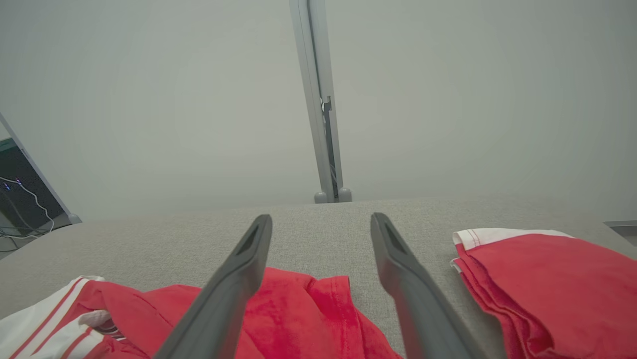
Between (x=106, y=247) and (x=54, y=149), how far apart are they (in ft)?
2.23

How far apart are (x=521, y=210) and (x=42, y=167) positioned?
135.6 centimetres

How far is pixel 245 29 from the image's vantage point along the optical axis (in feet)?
1.82

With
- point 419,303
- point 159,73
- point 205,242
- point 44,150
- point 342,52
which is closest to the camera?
point 419,303

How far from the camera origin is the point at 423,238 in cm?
31.4

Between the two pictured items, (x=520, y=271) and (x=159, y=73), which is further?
(x=159, y=73)

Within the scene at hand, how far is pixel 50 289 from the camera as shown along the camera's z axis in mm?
328

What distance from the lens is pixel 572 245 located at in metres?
0.22

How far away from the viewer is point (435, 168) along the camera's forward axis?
676 mm

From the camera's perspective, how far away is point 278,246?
337mm

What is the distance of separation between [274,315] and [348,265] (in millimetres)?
118

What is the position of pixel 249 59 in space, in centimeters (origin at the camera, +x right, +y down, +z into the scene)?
(-16.3, -33.4, 58.7)

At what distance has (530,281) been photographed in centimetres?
19.2

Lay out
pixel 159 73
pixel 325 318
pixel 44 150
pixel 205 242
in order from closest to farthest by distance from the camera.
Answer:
1. pixel 325 318
2. pixel 205 242
3. pixel 159 73
4. pixel 44 150

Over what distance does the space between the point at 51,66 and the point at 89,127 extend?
0.18m

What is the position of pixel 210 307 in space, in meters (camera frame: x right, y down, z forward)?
(-0.027, 0.028, 0.063)

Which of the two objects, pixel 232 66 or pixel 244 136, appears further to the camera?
pixel 244 136

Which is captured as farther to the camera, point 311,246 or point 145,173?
point 145,173

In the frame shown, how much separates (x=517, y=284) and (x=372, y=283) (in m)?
0.12

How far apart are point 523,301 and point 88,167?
1124mm

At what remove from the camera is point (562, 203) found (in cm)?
36.0

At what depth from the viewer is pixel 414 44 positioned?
1.757 feet

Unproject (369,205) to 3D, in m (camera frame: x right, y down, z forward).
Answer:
(0.090, 0.011, 0.429)
